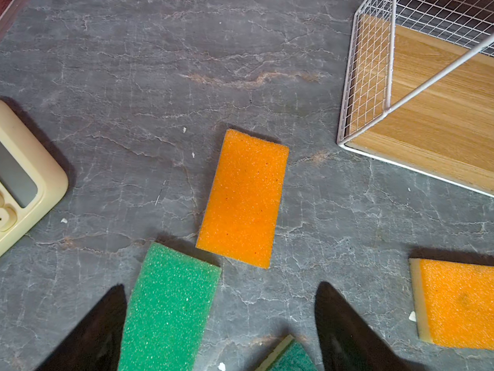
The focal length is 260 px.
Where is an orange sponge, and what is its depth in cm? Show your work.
Pixel: (237, 232)
Edge pixels: (232, 258), (263, 140)
Size in pixels = √((263 - 232)² + (258 - 140)²) = 122 px
Real size ≈ 11.4 cm
Distance from the camera = focal length · real size / size in pixels = 260 · 11.4 / 122 = 24.3 cm
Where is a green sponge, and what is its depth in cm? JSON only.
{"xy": [177, 280], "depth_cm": 23.0}
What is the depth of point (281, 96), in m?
0.324
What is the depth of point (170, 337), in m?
0.216
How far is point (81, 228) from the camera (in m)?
0.253
